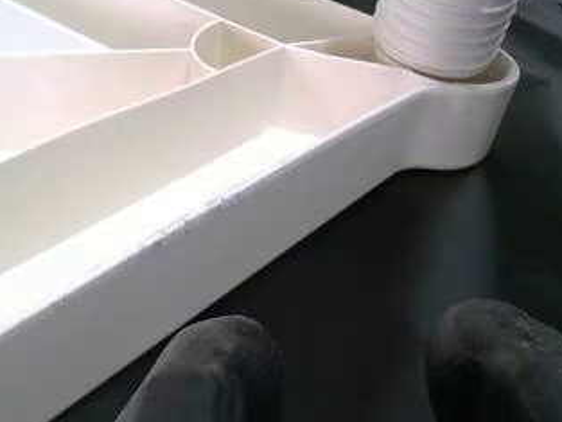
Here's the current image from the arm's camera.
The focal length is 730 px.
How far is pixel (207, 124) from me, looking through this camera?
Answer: 9.5 in from the camera.
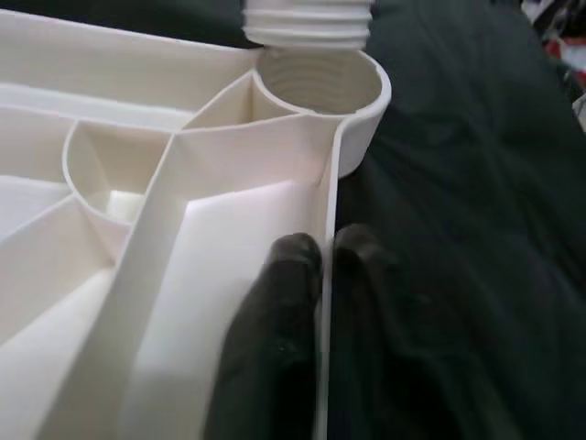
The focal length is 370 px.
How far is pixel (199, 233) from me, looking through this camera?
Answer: 6.0 in from the camera.
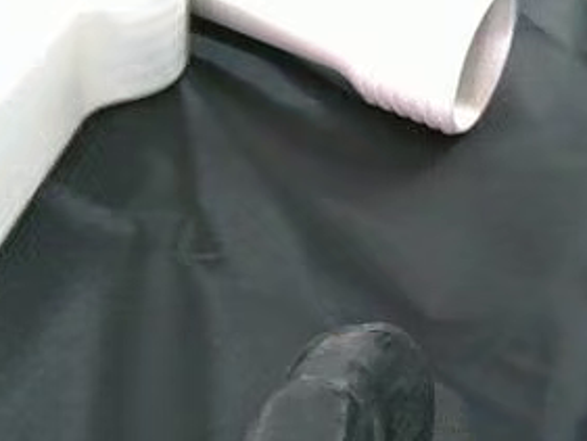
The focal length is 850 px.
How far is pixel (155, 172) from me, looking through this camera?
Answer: 9.6 in from the camera.
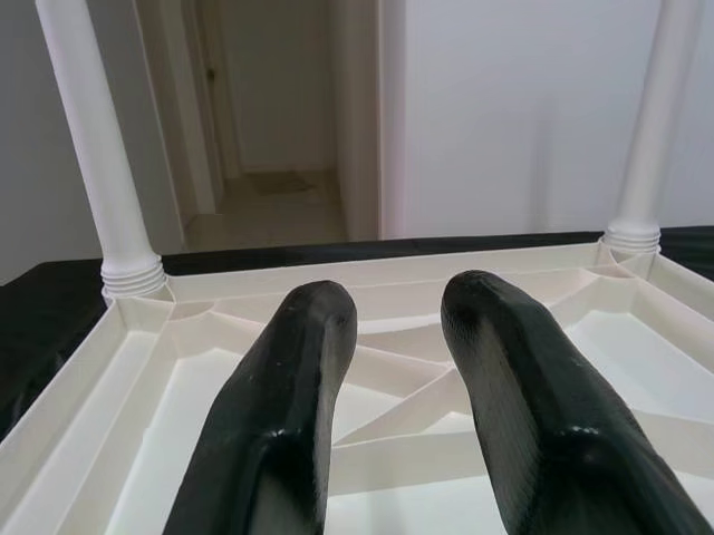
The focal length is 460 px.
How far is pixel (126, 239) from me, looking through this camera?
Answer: 14.0 in from the camera.
